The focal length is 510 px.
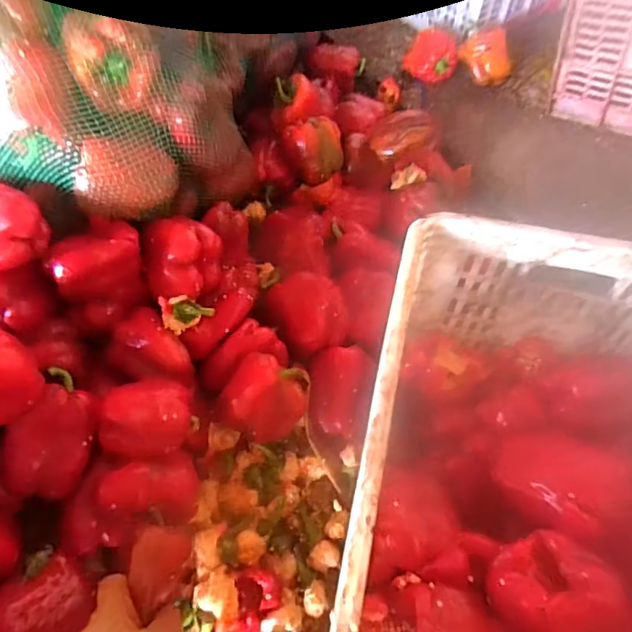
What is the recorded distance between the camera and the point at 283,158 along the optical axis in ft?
2.876

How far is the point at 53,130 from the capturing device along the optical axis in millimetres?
530

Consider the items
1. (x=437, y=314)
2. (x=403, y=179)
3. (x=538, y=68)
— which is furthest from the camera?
(x=538, y=68)

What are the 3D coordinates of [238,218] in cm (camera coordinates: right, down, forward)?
(-10.8, -13.7, 71.3)

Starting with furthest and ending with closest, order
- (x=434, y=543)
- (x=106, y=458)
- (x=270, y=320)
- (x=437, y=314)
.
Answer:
(x=270, y=320), (x=437, y=314), (x=106, y=458), (x=434, y=543)

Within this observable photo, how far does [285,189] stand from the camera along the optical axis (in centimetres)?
87.6

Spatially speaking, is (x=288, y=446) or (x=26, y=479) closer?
(x=26, y=479)

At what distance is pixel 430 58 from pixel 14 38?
0.733 meters

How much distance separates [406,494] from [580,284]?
0.301 metres

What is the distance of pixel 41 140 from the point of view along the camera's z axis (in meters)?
0.534

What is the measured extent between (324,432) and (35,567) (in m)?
0.346

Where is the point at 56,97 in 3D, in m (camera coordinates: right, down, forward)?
(-0.267, -0.225, 0.526)

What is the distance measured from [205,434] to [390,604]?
28.0cm

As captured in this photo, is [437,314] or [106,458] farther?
[437,314]

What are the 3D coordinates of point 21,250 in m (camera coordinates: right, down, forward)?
(-0.315, -0.070, 0.545)

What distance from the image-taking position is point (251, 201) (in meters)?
0.865

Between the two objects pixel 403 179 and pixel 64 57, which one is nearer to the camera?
pixel 64 57

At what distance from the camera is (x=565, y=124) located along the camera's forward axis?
0.977 m

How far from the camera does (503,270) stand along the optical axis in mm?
554

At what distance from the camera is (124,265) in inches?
24.02

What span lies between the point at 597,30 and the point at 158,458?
2.979 feet

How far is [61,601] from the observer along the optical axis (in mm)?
529

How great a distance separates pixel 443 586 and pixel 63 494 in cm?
40.4
